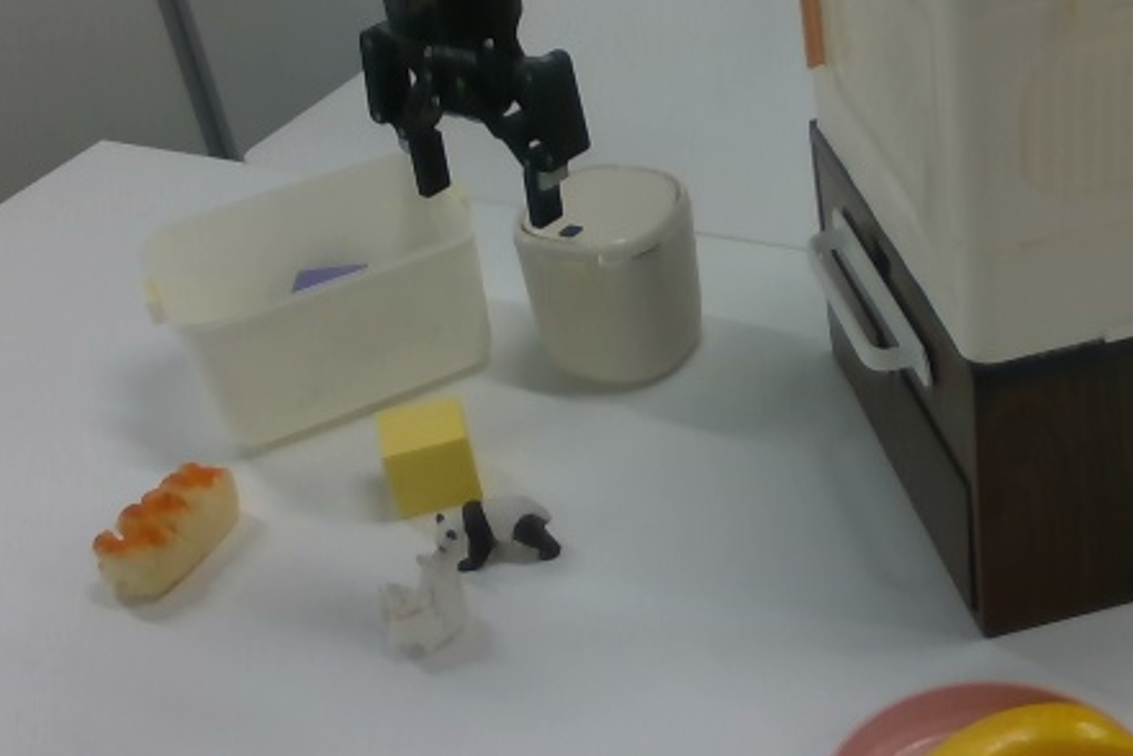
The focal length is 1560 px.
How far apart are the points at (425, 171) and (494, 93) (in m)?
0.10
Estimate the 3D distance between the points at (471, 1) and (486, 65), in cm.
4.0
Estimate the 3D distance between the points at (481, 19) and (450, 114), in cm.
8.0
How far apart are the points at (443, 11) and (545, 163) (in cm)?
9.8
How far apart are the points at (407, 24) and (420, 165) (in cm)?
11.7
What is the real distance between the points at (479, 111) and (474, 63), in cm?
2.7
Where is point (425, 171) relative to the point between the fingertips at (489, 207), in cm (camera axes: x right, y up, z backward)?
-4.0, 2.2, -1.0
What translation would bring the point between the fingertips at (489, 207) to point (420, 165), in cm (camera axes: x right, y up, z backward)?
-4.2, 2.5, -0.6
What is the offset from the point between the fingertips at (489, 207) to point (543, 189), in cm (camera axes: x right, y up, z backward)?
3.7, 0.7, 4.7
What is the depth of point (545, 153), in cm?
85.6
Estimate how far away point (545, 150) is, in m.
0.85
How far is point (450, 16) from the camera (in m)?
0.83
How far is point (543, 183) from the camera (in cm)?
87.7
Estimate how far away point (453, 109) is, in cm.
88.7
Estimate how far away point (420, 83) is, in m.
0.88
